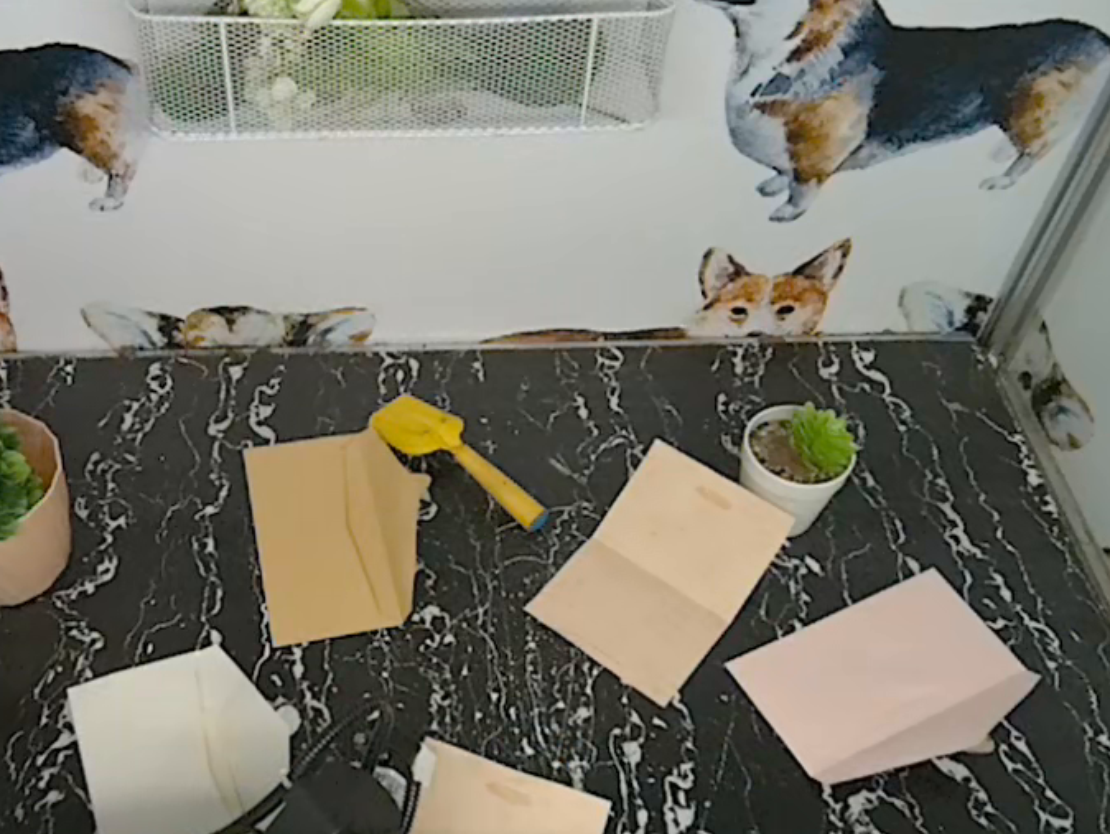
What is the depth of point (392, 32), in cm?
86.1
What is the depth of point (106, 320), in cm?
125.2
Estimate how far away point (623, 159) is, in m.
1.12
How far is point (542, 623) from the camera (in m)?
1.04
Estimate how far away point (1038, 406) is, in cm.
124.5
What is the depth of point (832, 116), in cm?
109.2
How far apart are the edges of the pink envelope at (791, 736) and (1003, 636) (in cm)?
21.3
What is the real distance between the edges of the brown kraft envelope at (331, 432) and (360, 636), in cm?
21.2
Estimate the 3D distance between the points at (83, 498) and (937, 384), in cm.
83.8
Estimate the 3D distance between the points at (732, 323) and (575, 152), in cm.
28.0
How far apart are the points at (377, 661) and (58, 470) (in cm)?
30.4
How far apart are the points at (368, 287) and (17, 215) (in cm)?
34.4
